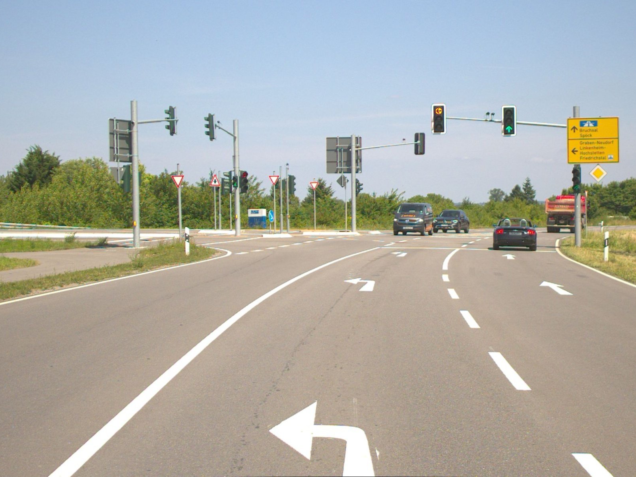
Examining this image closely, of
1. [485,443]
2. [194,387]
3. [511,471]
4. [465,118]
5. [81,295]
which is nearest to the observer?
[511,471]

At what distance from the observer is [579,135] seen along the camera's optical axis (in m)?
59.0

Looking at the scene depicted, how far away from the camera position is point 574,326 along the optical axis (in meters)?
18.2

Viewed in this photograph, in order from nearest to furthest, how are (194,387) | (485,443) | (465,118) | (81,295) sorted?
(485,443) → (194,387) → (81,295) → (465,118)

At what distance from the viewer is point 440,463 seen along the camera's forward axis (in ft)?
27.3

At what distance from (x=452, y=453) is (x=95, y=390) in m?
4.00

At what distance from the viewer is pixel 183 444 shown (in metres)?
8.95

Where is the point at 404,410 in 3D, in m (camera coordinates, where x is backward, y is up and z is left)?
(-10.54, -1.32, -0.67)

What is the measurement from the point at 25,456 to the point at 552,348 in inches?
312

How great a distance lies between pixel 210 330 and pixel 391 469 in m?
9.12

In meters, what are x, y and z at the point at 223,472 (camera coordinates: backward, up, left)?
(-7.93, -1.35, 0.55)

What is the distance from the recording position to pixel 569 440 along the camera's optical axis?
359 inches

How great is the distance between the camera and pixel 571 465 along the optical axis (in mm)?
8327

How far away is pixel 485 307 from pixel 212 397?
36.1 feet

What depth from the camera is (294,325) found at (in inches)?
703

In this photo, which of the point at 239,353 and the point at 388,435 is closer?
the point at 388,435

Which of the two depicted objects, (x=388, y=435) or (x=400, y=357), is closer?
(x=388, y=435)

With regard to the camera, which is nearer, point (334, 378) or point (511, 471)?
point (511, 471)

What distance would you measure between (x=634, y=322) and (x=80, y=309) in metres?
8.09

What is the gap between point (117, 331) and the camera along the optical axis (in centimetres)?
1675

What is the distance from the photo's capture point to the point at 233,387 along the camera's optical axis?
11.7m

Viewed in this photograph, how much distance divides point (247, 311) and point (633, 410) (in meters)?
10.1

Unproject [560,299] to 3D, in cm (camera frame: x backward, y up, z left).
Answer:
(-2389, -106, -426)
